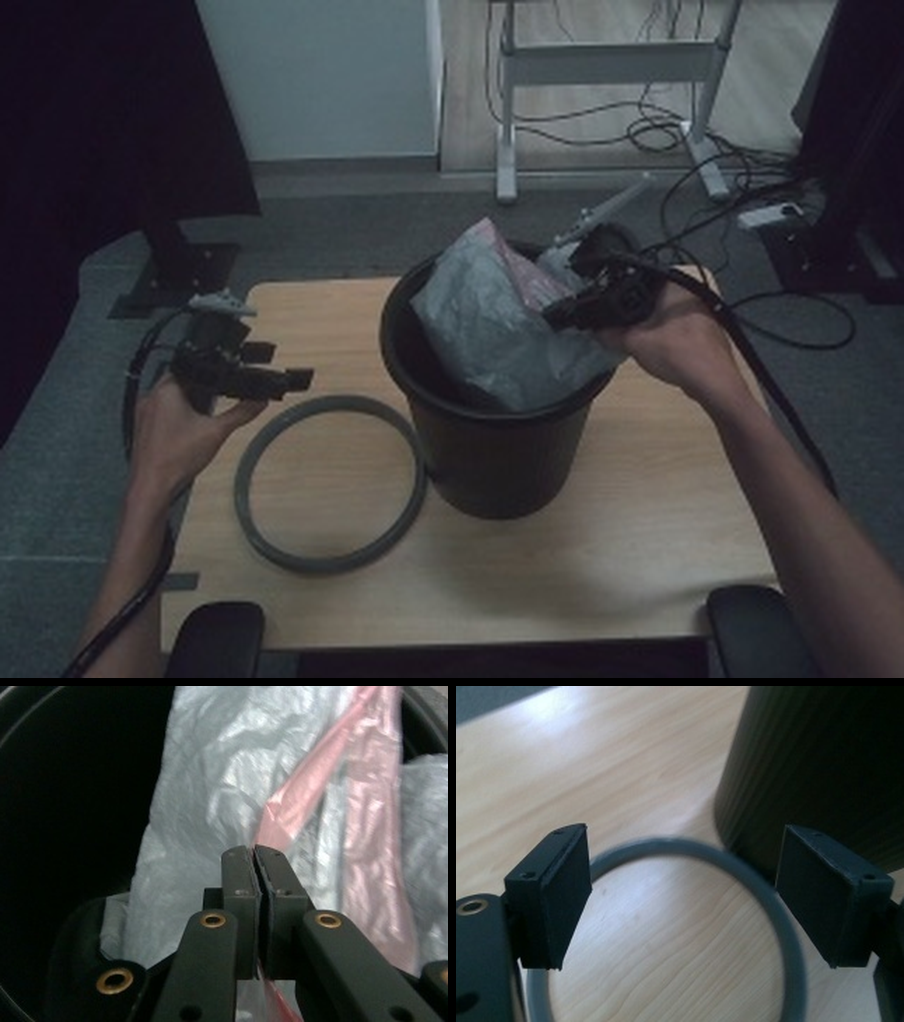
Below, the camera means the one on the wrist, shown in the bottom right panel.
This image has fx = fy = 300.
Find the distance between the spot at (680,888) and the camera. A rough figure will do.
Around 0.32 metres.
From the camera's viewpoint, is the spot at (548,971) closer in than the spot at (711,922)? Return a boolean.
true
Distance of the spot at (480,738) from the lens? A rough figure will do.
Its depth is about 0.37 metres.
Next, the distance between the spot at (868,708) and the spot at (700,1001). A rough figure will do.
roughly 0.26 metres
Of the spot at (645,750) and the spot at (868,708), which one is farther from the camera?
My answer is the spot at (645,750).
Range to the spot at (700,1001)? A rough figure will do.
It's roughly 0.28 metres from the lens.
